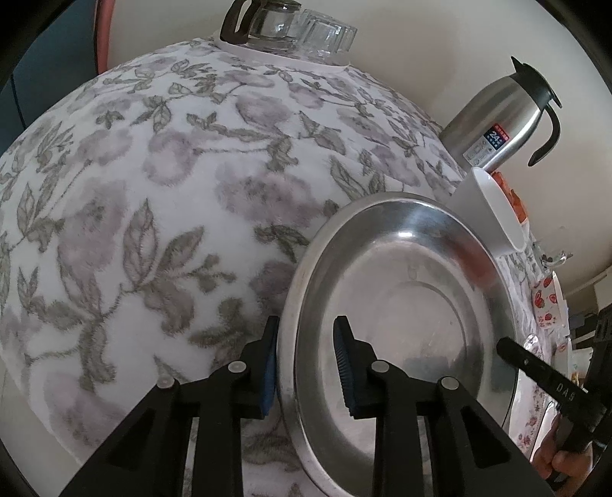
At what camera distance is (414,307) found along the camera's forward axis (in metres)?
0.164

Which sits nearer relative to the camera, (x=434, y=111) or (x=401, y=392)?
(x=401, y=392)

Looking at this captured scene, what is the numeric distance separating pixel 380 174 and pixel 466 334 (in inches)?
6.89

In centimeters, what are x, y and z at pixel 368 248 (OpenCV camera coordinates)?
(4.5, -1.0, 16.3)

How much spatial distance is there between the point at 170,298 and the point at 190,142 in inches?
4.88

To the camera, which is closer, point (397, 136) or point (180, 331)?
point (180, 331)

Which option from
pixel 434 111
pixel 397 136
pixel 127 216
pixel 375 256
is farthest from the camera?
pixel 434 111

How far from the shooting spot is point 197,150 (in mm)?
153

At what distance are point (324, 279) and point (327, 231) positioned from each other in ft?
0.092

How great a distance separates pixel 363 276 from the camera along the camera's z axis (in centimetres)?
15.6

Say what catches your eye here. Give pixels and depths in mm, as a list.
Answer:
- worktop (160,190): 131 mm

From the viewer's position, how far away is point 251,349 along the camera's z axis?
8.9 cm

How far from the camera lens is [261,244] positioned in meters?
0.142

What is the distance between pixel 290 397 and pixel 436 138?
454 millimetres

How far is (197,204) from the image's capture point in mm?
137

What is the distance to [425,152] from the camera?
0.286 metres

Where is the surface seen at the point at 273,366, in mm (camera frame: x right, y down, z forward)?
(-13, 42, 88)

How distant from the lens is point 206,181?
0.145 meters
